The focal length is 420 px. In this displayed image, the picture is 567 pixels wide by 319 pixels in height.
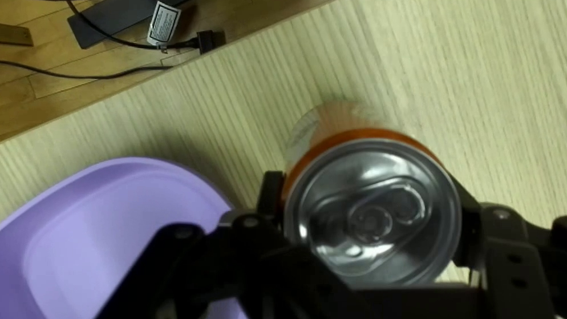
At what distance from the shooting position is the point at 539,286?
85 mm

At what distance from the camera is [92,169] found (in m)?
0.230

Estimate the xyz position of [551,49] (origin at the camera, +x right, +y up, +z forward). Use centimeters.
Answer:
(14.8, 6.1, 23.1)

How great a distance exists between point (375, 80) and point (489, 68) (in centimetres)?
6.3

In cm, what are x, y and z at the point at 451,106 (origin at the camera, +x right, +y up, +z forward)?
(9.7, 3.1, 24.1)

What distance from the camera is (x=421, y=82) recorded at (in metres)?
0.239

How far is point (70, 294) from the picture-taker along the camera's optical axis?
0.927 ft

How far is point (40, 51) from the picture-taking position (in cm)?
97.8

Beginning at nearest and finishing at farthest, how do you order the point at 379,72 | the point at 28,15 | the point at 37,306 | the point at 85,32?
the point at 379,72 < the point at 37,306 < the point at 85,32 < the point at 28,15

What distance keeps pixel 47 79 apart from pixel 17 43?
71.6 centimetres

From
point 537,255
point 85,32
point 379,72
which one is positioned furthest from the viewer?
point 85,32

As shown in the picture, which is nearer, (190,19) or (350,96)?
(350,96)

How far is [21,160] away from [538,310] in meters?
0.286

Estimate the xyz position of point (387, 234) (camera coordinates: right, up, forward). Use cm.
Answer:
(3.5, -2.5, 14.1)

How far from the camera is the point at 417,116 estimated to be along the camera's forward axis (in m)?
0.244

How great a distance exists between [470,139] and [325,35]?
10.4 centimetres

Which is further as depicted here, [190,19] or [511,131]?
[190,19]

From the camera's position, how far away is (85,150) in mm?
261

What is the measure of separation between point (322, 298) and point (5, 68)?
3.820 ft

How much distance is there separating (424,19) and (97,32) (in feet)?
2.755

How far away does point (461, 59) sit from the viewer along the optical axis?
0.770 ft

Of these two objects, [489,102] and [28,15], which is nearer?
[489,102]

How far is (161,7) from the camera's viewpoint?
0.855 meters
